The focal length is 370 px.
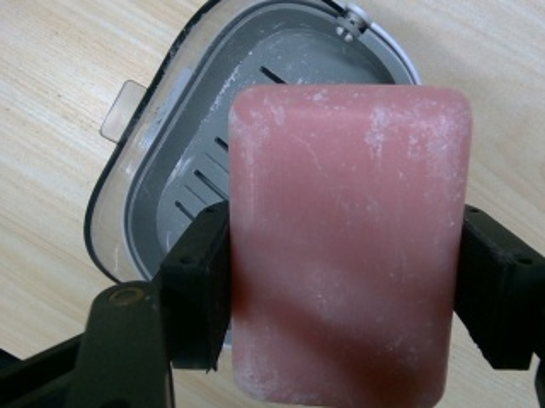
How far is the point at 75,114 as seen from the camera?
189 mm

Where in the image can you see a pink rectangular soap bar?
(349, 230)

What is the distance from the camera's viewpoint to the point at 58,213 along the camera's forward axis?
0.669ft

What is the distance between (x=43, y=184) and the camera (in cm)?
20.1

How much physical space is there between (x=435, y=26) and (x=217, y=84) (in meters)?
0.10

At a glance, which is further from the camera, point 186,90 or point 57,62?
point 57,62

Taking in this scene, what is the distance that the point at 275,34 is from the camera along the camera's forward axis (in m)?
0.14

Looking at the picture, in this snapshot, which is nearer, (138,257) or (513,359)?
(513,359)

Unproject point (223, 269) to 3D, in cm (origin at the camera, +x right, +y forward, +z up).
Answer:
(-1.0, 7.9, -1.4)

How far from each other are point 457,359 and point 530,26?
161 millimetres

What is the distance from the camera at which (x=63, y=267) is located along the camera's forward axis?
21.2 centimetres

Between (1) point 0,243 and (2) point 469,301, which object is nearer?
(2) point 469,301

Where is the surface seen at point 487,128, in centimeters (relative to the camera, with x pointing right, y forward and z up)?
(9.6, 15.6, 3.4)

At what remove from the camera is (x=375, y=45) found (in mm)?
132

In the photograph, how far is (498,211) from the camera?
6.45 inches

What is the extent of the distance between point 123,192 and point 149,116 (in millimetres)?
37

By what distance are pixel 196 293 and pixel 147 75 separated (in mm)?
139

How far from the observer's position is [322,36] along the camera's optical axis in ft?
0.45
